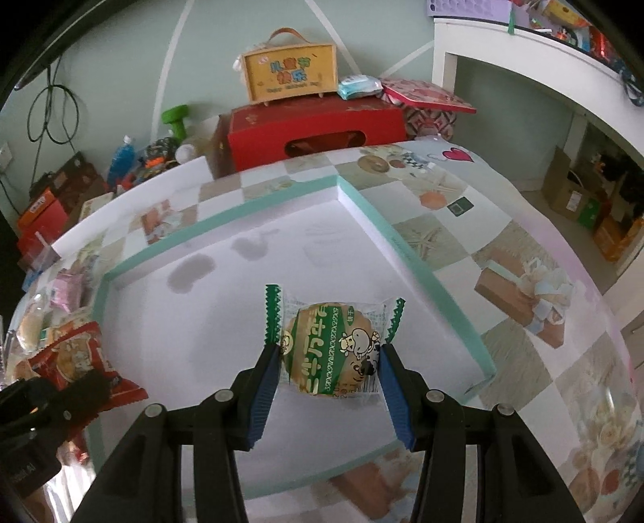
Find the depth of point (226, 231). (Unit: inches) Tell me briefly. About 9.3 inches from the camera.
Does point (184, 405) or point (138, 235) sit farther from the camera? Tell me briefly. point (138, 235)
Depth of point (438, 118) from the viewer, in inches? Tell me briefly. 17.8 inches, roughly.
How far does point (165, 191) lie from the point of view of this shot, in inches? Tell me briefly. 12.5 inches or so.
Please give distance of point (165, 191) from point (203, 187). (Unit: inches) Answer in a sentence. It's about 3.4 inches.
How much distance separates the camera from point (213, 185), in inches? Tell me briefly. Close to 11.8 inches.
